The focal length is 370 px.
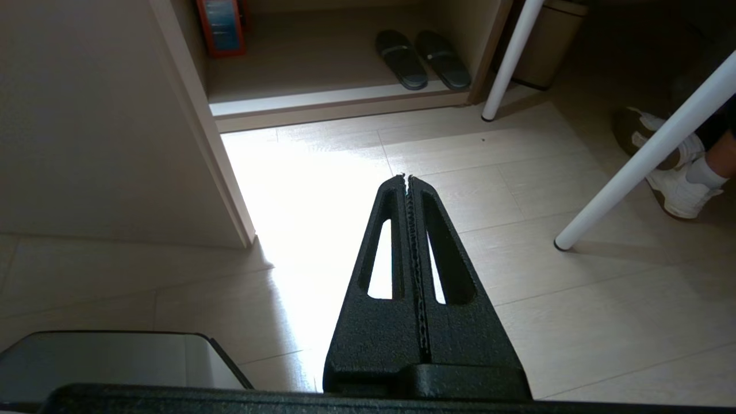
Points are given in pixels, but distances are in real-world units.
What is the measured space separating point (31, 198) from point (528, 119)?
1266 millimetres

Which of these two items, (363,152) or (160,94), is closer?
(160,94)

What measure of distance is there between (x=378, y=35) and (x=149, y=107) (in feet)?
2.85

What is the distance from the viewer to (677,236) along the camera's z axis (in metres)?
0.95

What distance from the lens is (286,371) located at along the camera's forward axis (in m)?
0.73

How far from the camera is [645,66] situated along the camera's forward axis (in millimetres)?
1354

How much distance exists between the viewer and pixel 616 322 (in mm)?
820

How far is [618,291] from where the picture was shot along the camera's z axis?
0.86 meters

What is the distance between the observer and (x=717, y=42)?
1.09m

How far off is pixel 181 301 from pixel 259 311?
17.1cm

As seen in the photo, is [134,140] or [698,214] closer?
[134,140]

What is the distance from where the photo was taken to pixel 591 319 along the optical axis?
0.82 meters

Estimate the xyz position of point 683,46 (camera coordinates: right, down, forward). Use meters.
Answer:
(1.220, -0.631, 1.434)

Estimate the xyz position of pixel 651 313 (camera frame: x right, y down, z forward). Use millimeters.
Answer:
(640, 238, 836)

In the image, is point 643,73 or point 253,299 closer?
point 253,299

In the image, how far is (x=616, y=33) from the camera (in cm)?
146.3

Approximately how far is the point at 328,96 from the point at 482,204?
53.7cm

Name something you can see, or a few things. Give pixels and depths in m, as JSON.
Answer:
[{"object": "bin", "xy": [115, 360], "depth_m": 0.465}]
